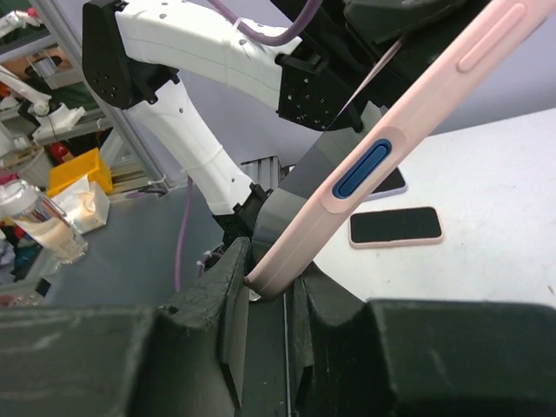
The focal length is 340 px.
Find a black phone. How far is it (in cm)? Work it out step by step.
Pixel: (404, 226)
Edges: (349, 231), (440, 224)
Apparent span = √((440 − 349)² + (231 − 224)²) = 91 px
Physical span ≈ 14.8 cm
Depth = focal length × physical span ÷ apparent span = 340 × 14.8 ÷ 91 = 55.3 cm
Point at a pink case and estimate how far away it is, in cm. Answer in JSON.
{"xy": [505, 23], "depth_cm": 7.6}
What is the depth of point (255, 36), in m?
0.295
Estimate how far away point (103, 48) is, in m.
0.344
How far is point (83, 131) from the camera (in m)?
1.237
